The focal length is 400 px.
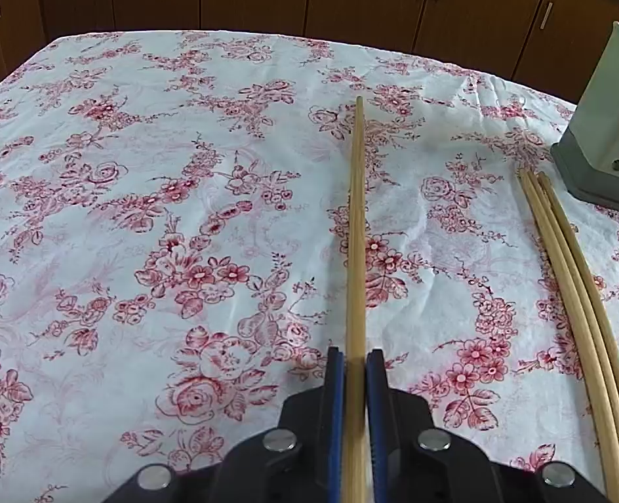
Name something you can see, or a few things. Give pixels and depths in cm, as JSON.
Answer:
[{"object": "long chopstick", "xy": [357, 258], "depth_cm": 15.3}, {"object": "flowered tablecloth", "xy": [93, 231], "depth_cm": 15.5}]

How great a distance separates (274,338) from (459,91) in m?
0.234

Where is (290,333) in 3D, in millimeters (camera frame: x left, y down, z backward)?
(7, 27, -134)

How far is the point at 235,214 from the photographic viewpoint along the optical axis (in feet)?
0.549

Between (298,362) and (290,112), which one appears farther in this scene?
(290,112)

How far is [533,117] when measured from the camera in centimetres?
25.9

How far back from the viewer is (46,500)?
0.087 m

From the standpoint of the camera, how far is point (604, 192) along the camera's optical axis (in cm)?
19.7

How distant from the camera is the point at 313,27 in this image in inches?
47.32

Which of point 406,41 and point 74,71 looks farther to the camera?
point 406,41

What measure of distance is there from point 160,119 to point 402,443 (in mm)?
207

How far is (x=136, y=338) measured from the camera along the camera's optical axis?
0.127m

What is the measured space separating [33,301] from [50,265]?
1.7 cm

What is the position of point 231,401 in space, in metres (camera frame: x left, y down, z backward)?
(0.025, 0.046, -0.117)

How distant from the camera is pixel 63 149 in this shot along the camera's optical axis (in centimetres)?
19.0

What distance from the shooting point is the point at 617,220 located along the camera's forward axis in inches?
7.69

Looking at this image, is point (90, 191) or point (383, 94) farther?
point (383, 94)

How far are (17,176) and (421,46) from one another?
4.309 ft
